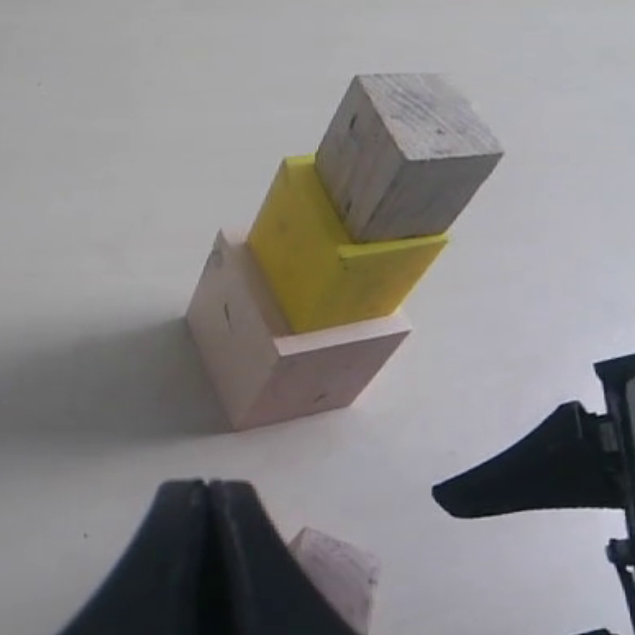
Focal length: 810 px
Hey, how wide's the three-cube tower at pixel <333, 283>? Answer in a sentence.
A gripper closing on the three-cube tower at pixel <333, 283> needs an opening of about 86 millimetres.
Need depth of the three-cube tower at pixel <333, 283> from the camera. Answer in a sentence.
Relative to the camera, the three-cube tower at pixel <333, 283> sits at a depth of 361 millimetres.
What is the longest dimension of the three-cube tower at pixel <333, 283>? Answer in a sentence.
From one end to the other, the three-cube tower at pixel <333, 283> is roughly 199 millimetres.
